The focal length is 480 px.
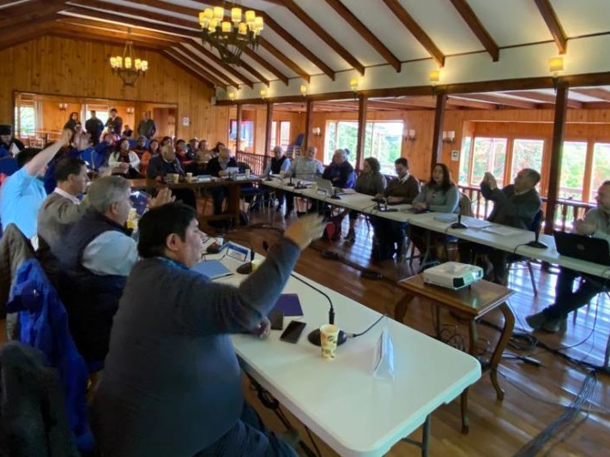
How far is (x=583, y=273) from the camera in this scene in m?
3.24

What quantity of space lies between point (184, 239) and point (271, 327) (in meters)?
0.58

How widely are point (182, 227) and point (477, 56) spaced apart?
6279 millimetres

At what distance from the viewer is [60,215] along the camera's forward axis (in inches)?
95.9

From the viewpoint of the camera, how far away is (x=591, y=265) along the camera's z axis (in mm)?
3059

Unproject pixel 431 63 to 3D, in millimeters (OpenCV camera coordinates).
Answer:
(1871, -2431, 7181)

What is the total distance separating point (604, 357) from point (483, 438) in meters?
1.38

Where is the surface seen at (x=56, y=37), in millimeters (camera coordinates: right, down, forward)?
(-5684, -4368, 10931)

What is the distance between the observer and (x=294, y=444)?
1576 millimetres

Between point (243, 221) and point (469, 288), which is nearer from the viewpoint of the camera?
point (469, 288)

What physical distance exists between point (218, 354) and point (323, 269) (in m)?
3.72

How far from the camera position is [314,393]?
138cm

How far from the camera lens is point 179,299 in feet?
3.86

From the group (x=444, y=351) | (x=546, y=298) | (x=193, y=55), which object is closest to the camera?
(x=444, y=351)

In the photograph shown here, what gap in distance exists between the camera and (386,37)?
7.24 m

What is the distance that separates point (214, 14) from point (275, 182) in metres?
2.35

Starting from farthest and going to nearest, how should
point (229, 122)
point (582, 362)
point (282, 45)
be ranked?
point (229, 122)
point (282, 45)
point (582, 362)

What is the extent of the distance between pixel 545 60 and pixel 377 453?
19.3ft

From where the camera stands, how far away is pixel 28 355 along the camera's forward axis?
1.01 m

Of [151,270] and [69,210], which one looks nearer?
[151,270]

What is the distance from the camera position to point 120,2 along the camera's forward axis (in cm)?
808

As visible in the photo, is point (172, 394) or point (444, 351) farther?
point (444, 351)

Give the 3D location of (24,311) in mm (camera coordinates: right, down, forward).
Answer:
(-955, 283, 1626)
